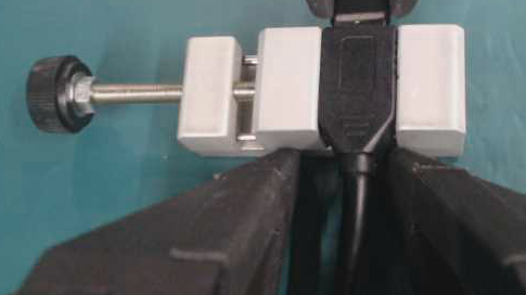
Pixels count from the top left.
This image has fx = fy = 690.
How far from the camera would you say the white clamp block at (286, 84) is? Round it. roughly 5 in
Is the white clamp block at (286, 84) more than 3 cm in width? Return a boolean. false
